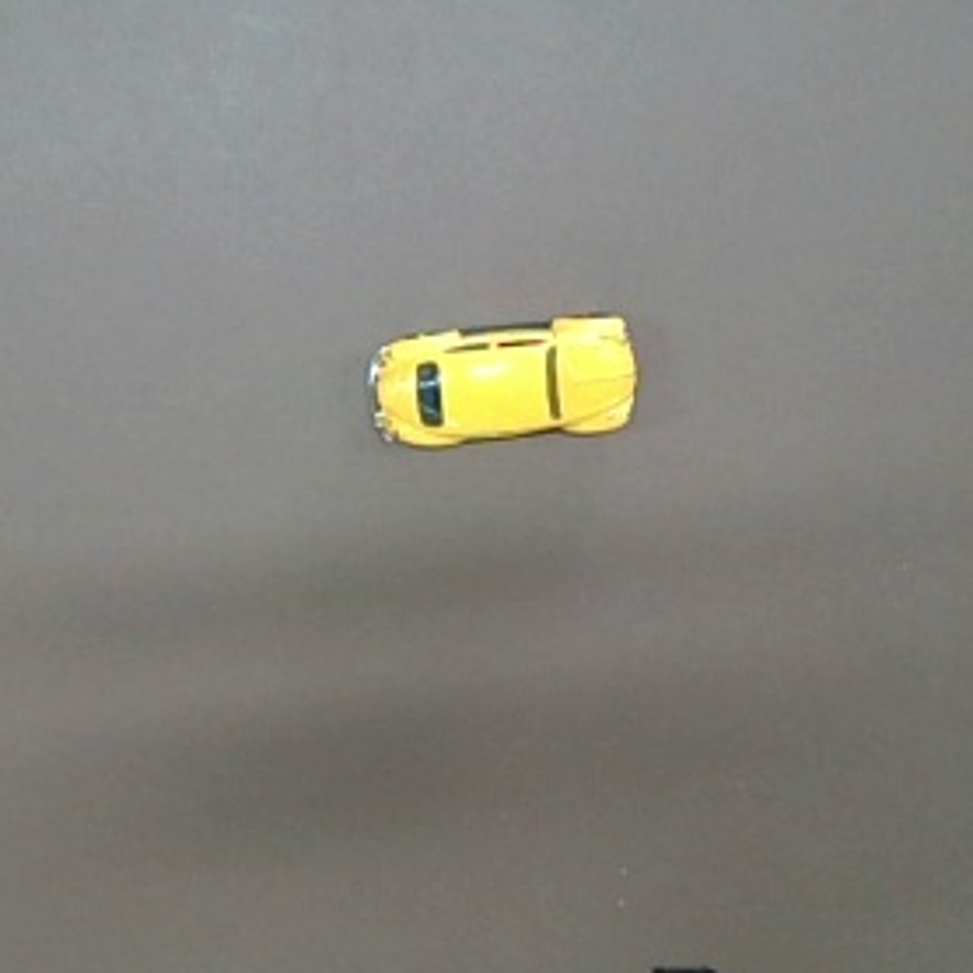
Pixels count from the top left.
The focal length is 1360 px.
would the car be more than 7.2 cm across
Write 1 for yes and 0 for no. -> 0
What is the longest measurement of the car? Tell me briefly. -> 10.8 cm.
